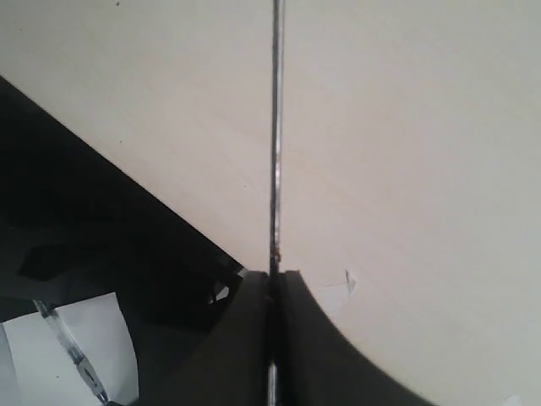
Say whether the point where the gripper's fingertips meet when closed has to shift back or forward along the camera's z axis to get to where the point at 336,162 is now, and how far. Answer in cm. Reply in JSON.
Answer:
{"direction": "forward", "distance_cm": 11.9}

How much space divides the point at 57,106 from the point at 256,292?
0.24 meters

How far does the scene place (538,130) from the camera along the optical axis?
0.21 meters

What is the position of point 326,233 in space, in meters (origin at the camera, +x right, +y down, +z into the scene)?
(0.035, 0.028, 0.251)

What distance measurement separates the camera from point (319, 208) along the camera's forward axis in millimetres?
249

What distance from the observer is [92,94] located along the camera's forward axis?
0.27 metres

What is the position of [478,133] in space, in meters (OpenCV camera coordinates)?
(0.108, -0.028, 0.216)

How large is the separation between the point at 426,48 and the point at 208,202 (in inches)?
6.03

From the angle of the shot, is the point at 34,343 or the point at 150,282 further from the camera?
the point at 34,343

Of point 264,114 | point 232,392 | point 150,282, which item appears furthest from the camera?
point 150,282

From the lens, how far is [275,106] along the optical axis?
0.788 ft

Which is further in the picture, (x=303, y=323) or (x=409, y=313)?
(x=409, y=313)

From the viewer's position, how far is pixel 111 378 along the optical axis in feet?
1.39

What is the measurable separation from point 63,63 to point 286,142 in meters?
0.15

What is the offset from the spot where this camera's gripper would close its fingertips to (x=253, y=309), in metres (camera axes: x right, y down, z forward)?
(-0.005, -0.007, -0.027)

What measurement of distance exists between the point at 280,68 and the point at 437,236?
12.9 centimetres

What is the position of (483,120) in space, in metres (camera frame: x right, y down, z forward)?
(0.109, -0.034, 0.214)

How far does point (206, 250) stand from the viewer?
0.28 meters

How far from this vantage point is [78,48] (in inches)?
10.44

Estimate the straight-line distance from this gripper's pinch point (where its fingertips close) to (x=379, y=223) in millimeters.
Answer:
137

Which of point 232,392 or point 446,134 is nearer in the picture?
point 232,392

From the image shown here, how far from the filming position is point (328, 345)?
7.9 centimetres

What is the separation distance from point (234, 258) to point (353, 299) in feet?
0.26

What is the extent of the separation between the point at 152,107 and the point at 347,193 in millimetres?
131

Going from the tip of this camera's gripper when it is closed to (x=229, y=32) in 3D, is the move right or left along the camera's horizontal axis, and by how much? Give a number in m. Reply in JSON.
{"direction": "left", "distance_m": 0.024}

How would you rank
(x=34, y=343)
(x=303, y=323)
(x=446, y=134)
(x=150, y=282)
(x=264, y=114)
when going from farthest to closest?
(x=34, y=343) > (x=150, y=282) > (x=264, y=114) > (x=446, y=134) > (x=303, y=323)

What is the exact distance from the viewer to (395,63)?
0.22 metres
